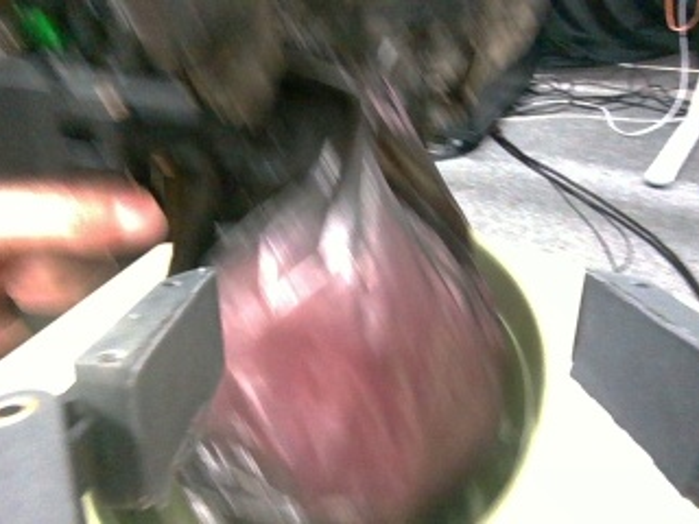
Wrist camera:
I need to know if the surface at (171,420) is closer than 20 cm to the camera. Yes.
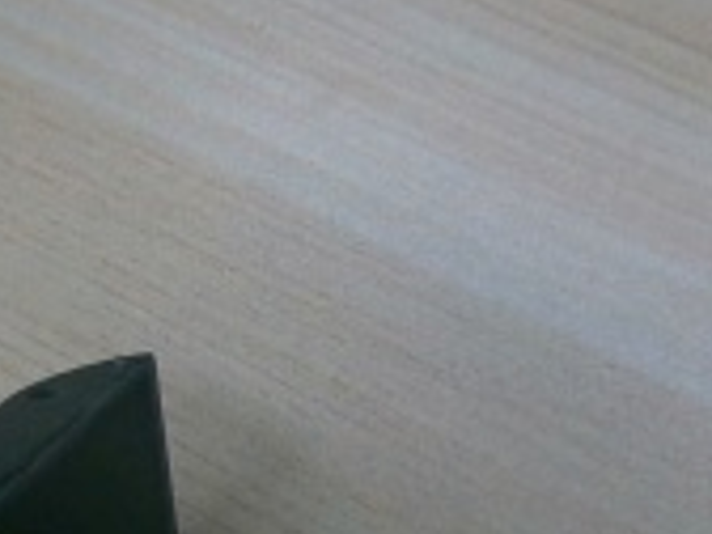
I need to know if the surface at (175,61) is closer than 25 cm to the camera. Yes.
